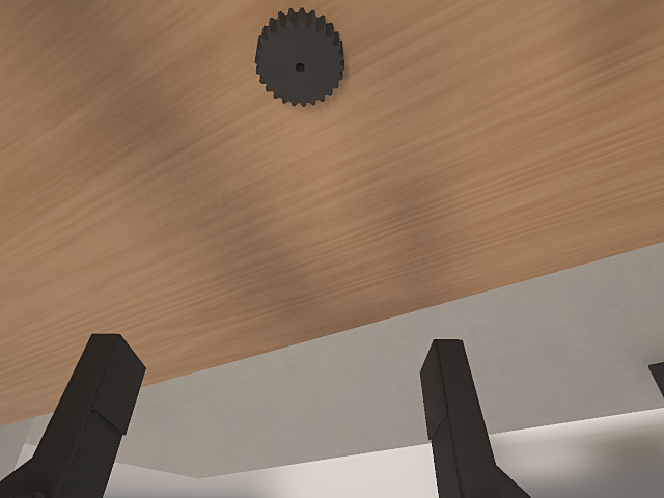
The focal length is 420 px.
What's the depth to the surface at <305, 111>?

approx. 27.3 centimeters

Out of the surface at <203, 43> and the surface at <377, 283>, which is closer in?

the surface at <203, 43>

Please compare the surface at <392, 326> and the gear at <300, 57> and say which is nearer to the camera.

the gear at <300, 57>

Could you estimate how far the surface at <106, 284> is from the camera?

approx. 42.6 centimeters

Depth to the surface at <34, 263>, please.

approx. 39.4 centimeters

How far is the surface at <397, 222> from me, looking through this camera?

approx. 36.2 centimeters

